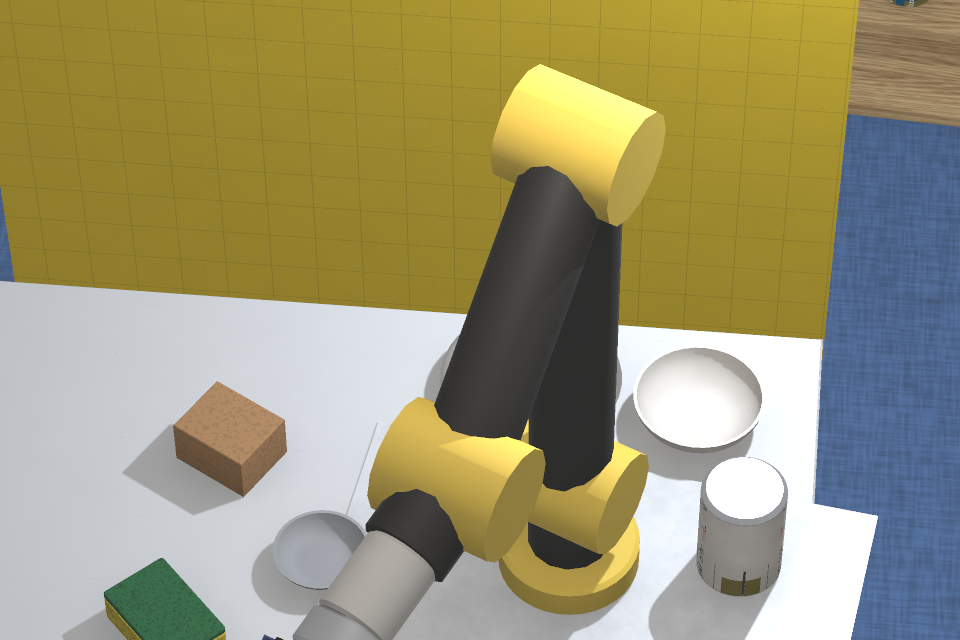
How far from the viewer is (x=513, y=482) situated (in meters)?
2.793

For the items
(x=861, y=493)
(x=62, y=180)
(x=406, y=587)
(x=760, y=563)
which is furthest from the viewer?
(x=861, y=493)

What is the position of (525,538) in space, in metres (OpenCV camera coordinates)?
(0.039, 0.189, 3.249)

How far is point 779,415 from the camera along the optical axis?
11.099 ft

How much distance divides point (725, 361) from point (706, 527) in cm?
23.8

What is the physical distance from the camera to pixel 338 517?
129.38 inches

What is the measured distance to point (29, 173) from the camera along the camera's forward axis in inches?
145.90

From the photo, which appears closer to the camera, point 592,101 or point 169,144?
point 592,101

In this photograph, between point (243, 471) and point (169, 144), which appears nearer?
point (243, 471)

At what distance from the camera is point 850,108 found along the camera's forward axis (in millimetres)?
4720

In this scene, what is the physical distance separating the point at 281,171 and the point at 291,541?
515mm

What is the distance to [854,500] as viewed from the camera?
4334mm

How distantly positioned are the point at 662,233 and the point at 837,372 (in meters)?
0.826

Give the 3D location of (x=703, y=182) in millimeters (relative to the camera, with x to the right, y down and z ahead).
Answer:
(216, -133, 3620)

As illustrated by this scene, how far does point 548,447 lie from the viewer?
3107 millimetres

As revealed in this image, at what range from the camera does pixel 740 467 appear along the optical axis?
320.3cm

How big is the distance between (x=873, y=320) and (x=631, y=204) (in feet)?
5.490
